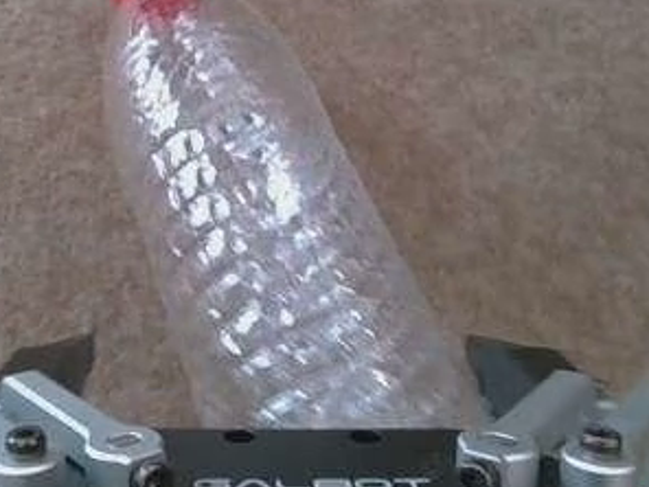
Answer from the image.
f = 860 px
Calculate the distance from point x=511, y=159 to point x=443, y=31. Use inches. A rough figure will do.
approx 3 in
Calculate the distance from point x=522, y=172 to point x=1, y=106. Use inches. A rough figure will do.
approx 7 in
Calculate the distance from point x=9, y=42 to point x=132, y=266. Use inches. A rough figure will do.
approx 4 in
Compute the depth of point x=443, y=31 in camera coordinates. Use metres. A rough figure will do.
That's 0.36 m.
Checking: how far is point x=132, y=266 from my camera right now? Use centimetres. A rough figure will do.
Roughly 26 cm.
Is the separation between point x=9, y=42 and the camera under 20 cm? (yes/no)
no
